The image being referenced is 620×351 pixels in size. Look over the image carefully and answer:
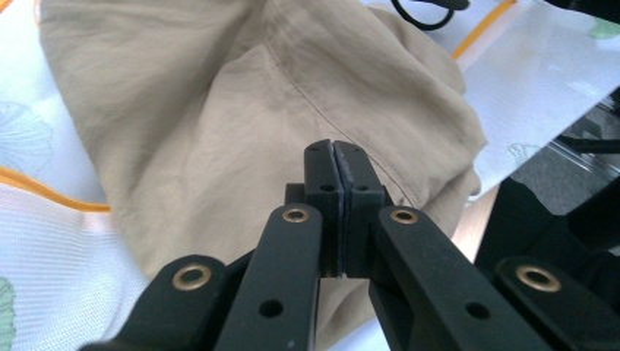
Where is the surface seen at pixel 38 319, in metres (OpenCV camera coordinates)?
(-0.108, 0.057, 0.125)

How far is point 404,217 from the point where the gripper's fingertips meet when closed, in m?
0.038

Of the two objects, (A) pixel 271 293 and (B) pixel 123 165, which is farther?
(B) pixel 123 165

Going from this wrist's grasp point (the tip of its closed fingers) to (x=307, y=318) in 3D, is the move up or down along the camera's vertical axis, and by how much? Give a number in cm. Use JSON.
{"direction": "down", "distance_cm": 2.0}

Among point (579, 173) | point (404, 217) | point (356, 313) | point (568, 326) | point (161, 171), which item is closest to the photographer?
point (568, 326)

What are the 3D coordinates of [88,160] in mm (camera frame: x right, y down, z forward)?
(-110, -8, 156)

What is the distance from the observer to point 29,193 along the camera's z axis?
14.4 centimetres

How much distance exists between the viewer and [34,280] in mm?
131

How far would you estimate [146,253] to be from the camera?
0.129 m

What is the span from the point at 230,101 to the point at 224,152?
33 mm

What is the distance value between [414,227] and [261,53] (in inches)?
6.14

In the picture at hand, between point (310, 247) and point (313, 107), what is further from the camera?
point (313, 107)

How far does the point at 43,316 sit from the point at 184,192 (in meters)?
0.072

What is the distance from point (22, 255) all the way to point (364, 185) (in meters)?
0.148

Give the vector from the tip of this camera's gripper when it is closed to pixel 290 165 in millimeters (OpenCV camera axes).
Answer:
(-20, -7, 49)

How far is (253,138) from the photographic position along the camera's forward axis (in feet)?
0.541

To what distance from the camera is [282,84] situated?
18.1 centimetres

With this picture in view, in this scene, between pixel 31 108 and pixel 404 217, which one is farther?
pixel 31 108

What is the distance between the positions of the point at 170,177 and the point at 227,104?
0.168 feet

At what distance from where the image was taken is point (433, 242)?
66 mm

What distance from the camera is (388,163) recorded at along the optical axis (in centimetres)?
15.2

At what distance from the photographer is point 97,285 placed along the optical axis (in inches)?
5.29

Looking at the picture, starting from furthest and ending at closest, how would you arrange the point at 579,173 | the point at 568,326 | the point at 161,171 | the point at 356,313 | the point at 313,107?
the point at 579,173 > the point at 313,107 > the point at 161,171 > the point at 356,313 > the point at 568,326

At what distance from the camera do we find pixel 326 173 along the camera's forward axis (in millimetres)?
90

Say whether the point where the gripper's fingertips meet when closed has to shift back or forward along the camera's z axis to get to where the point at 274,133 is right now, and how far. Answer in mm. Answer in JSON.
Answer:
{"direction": "forward", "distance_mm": 56}

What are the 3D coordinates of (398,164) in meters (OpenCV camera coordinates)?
(0.042, -0.005, 0.150)

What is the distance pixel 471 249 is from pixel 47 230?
8.76 inches
